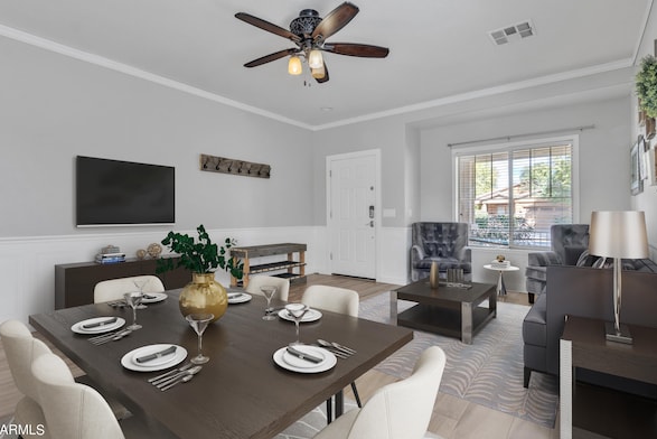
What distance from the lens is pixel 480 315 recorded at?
3576 mm

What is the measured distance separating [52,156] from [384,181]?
14.1 ft

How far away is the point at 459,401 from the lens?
218cm

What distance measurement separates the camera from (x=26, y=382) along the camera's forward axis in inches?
47.3

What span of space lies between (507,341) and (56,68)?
196 inches

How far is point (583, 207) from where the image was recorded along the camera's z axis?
470 cm

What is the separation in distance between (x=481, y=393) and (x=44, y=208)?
13.3 feet

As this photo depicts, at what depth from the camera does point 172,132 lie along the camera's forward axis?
4.35 m

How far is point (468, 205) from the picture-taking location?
221 inches

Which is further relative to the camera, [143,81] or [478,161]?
[478,161]

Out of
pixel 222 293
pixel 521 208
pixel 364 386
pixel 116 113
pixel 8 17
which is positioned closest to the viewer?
pixel 222 293

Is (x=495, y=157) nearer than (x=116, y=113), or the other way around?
(x=116, y=113)

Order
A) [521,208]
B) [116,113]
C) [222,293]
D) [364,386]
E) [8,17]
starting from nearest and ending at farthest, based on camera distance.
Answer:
[222,293] < [364,386] < [8,17] < [116,113] < [521,208]

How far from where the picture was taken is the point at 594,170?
182 inches

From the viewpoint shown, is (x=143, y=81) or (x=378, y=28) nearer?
(x=378, y=28)

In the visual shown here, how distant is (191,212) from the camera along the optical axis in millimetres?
4583

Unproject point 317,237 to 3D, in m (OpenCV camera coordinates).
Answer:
(-0.22, 0.34, 6.49)

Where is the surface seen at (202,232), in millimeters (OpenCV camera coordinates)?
(-567, 56, 1560)

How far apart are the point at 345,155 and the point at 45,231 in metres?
4.28

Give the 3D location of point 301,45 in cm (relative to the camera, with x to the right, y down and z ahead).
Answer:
(-22, -144, 286)

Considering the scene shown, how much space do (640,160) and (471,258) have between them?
237 centimetres

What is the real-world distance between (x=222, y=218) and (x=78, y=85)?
2.24 meters

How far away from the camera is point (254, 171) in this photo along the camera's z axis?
5390 millimetres
